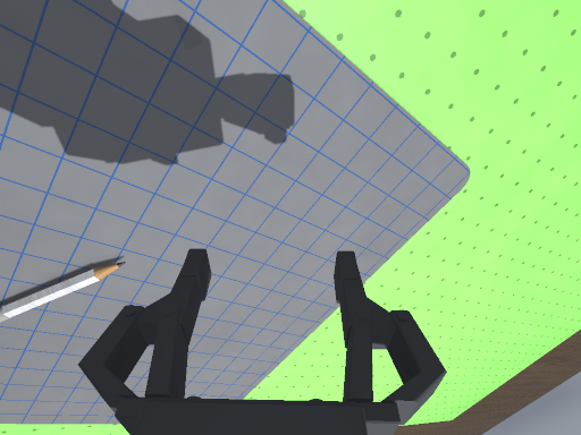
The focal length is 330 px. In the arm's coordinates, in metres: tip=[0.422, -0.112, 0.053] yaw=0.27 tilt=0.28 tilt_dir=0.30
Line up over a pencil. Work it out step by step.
Pencil: pixel (56, 290)
Going straight down, the gripper lands at: (244, 172)
Offset right in the image ≈ -0.139 m
Offset up in the image ≈ -0.068 m
Image right, in the arm's axes = (cos(yaw), sin(yaw)) = (cos(0.27), sin(0.27)) = (0.964, 0.267)
Image up, in the arm's axes = (-sin(yaw), cos(yaw)) = (-0.267, 0.964)
Move = offset right * image right + offset up * image up = -0.139 * (0.964, 0.267) + (-0.068) * (-0.267, 0.964) = (-0.116, -0.103) m
Goal = tip + move = (0.422, -0.112) + (-0.116, -0.103) = (0.306, -0.215) m
Distance to move = sqrt((-0.116)^2 + (-0.103)^2) = 0.155 m
Lined up before the move (within 0.02 m)? 0.155 >= 0.02, so no
